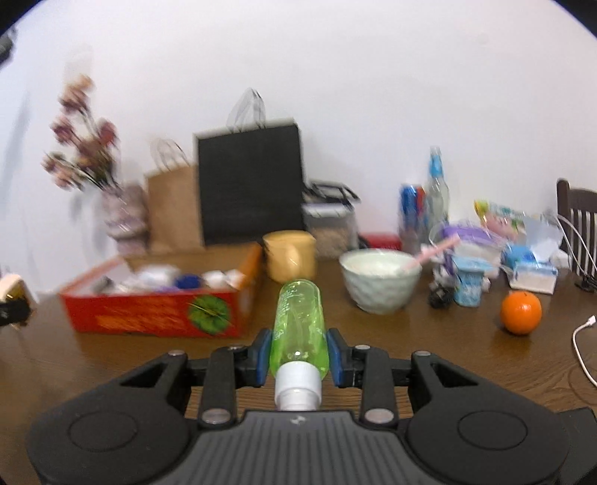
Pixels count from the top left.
depth check: the yellow ceramic mug located at (x=290, y=254) vs the orange fruit located at (x=520, y=313), which is farther
Tell me briefly. Answer: The yellow ceramic mug is further.
Ranking the spot at (x=459, y=120) and the brown wooden table located at (x=466, y=358) by distance from the camera, which comes out farther? Tell me briefly. Answer: I think the spot at (x=459, y=120).
Is the spot at (x=480, y=418) or the spot at (x=417, y=311) the nearer one? Tell me briefly. Answer: The spot at (x=480, y=418) is closest.
Out of the spot at (x=328, y=458) and the spot at (x=262, y=54), which one is the farther away? Tell me briefly. Answer: The spot at (x=262, y=54) sits farther back.
50 in — is the spot at (x=459, y=181) closer than that to the camera? (yes/no) Answer: yes
How far away from the viewer does the spot at (x=83, y=180) sit (inches)? Tell me briefly. Answer: I'd say 23.8 in.
